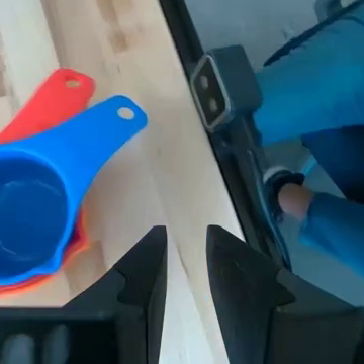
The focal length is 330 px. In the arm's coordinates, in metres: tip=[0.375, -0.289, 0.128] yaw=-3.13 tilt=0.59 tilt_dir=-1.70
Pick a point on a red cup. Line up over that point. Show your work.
Red cup: pixel (42, 101)
Going straight down, the gripper lands at: (157, 253)
Offset right in the picture ~ -0.074 m
Offset up in the picture ~ 0.087 m
Picture right, in the arm's axes = (cos(yaw), sin(yaw)) = (cos(-3.13), sin(-3.13)) = (-1.000, -0.012)
Picture up, in the arm's axes = (-sin(yaw), cos(yaw)) = (0.012, -1.000)
Move = offset right * picture right + offset up * picture up = -0.074 * (-1.000, -0.012) + 0.087 * (0.012, -1.000) = (0.075, -0.086) m
New position = tip + move = (0.375, -0.289) + (0.075, -0.086) = (0.450, -0.375) m
Length of the move = sqrt(0.075**2 + (-0.086)**2) = 0.114 m
Already lined up (within 0.02 m)? 0.114 >= 0.02, so no
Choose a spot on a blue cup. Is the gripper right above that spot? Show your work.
Blue cup: pixel (1, 216)
Going straight down, the gripper lands at: (157, 253)
Offset right in the picture ~ -0.102 m
Offset up in the picture ~ 0.021 m
Picture right, in the arm's axes = (cos(yaw), sin(yaw)) = (cos(-3.13), sin(-3.13)) = (-1.000, -0.012)
Picture up, in the arm's axes = (-sin(yaw), cos(yaw)) = (0.012, -1.000)
Move = offset right * picture right + offset up * picture up = -0.102 * (-1.000, -0.012) + 0.021 * (0.012, -1.000) = (0.102, -0.020) m
New position = tip + move = (0.375, -0.289) + (0.102, -0.020) = (0.477, -0.309) m
Length of the move = sqrt(0.102**2 + (-0.020)**2) = 0.104 m
Lined up (within 0.02 m)? 0.104 >= 0.02, so no
